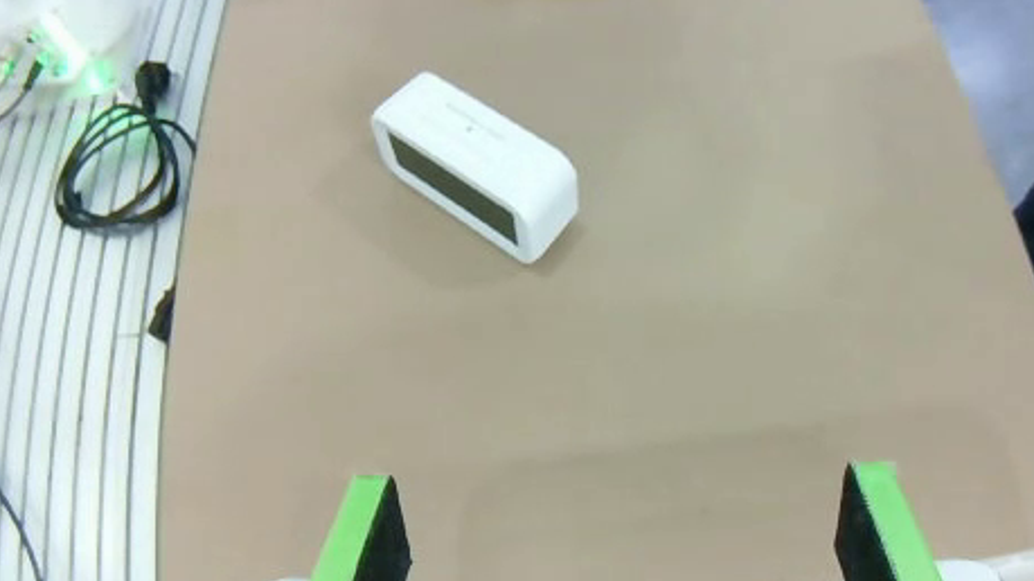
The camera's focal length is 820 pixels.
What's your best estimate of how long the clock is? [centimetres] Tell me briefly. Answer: Estimated 14.0 cm.
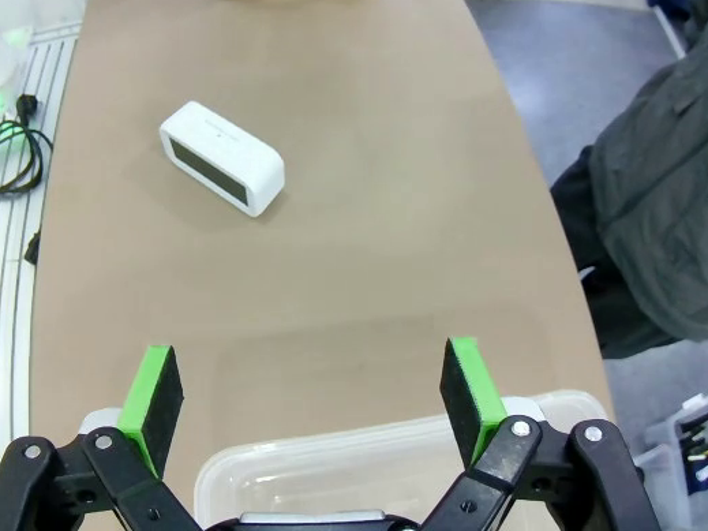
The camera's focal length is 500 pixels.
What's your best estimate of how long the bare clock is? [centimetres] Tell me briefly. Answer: Estimated 14.0 cm.
